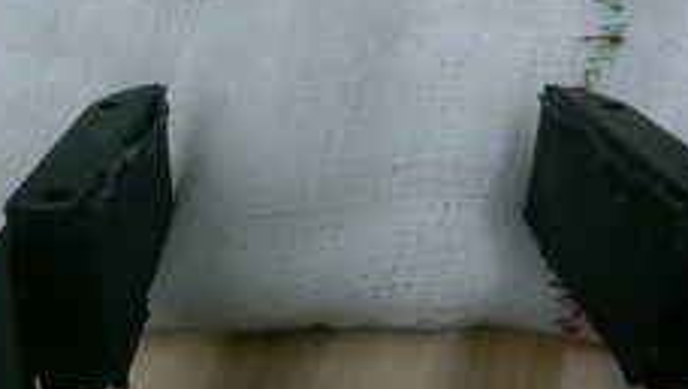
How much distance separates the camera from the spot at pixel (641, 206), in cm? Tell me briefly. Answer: The spot at pixel (641, 206) sits 7.5cm from the camera.
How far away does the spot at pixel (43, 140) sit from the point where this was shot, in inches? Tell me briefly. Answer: Along the camera's viewing axis, the spot at pixel (43, 140) is 4.2in out.
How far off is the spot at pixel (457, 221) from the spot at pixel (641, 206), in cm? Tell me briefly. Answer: The spot at pixel (641, 206) and the spot at pixel (457, 221) sit about 3.4cm from each other.
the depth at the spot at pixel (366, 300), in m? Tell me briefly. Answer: Looking through the camera, the spot at pixel (366, 300) is about 0.107m away.
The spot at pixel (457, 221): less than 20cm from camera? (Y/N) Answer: Y
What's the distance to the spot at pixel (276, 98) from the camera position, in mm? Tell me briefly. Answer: The camera is separated from the spot at pixel (276, 98) by 114mm.
